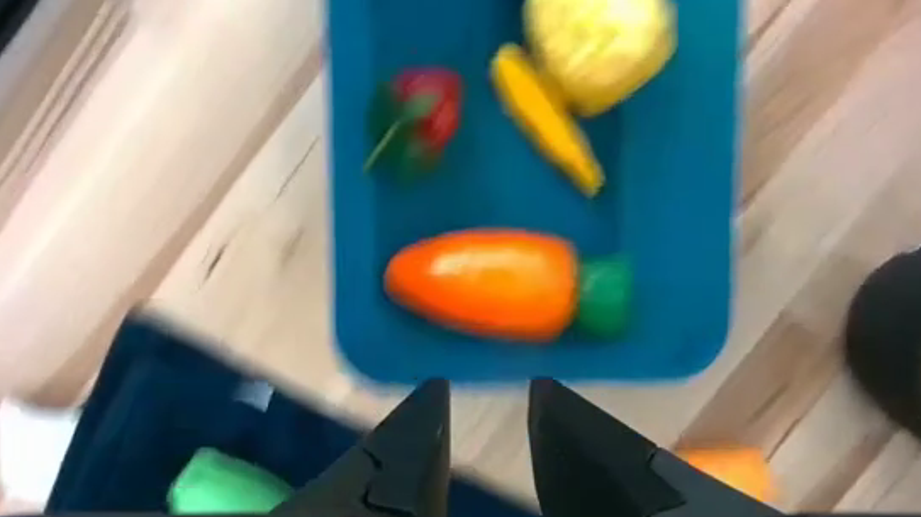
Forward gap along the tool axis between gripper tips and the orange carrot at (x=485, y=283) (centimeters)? Approx. 9.3 centimeters.
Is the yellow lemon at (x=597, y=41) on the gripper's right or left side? Pretty sure it's right.
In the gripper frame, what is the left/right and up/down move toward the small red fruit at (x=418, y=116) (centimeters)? You'd move 2.1 centimeters left and 5.4 centimeters up.
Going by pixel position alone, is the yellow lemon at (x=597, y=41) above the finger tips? Yes.
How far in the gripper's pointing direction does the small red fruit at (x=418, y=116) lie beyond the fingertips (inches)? Approx. 4.3 inches.
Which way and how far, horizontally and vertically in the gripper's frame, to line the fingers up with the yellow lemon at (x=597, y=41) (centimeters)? Move 3.9 centimeters right and 7.7 centimeters up.
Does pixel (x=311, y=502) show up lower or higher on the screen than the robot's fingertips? In the image, pixel (x=311, y=502) appears lower than the robot's fingertips.
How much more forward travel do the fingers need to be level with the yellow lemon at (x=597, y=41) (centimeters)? 10.4 centimeters more.
